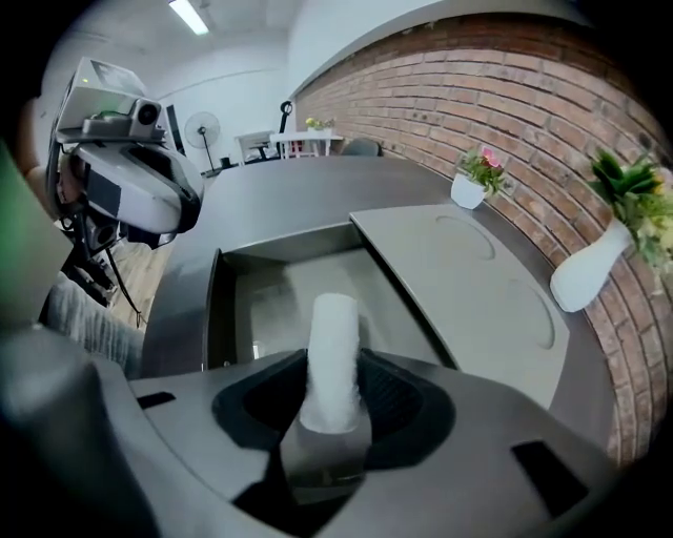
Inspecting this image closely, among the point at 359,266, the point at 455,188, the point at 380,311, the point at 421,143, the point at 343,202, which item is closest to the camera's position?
the point at 380,311

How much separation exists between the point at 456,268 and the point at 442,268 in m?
0.017

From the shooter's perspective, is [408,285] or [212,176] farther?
[212,176]

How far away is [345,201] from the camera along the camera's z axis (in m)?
0.278

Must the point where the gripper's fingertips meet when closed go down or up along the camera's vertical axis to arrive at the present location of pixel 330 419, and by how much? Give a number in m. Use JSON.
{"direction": "down", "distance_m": 0.030}

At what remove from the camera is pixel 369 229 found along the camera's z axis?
5.49 inches

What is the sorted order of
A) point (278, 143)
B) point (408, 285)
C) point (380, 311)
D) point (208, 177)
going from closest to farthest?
point (408, 285) < point (380, 311) < point (278, 143) < point (208, 177)

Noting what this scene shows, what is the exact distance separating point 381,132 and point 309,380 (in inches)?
43.15

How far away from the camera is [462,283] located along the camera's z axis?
107 mm

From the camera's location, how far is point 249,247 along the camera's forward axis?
0.453 feet

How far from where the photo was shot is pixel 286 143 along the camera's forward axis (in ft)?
3.451

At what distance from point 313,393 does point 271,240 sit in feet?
0.422

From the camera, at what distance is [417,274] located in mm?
109

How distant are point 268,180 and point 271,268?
314 mm

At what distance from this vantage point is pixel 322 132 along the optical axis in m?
1.070

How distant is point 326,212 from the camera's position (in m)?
0.248

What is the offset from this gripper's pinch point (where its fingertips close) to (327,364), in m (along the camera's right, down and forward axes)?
(0.001, 0.004, -0.017)

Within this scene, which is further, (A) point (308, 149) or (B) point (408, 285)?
(A) point (308, 149)

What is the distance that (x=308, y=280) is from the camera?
0.153 meters

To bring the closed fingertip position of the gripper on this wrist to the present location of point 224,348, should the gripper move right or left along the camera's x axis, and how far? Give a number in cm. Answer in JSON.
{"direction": "left", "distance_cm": 7.5}

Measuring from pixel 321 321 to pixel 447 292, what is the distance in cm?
9.1

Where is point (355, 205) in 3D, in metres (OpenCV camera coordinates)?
(0.034, -0.118, 0.269)

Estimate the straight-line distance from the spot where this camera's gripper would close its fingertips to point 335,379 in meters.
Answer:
0.026

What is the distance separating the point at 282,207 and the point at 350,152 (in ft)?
3.359

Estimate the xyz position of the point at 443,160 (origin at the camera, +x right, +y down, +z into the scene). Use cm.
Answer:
(41.2, -43.3, 47.4)

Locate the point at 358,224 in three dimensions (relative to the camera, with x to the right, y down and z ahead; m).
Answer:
(0.020, -0.044, 0.145)
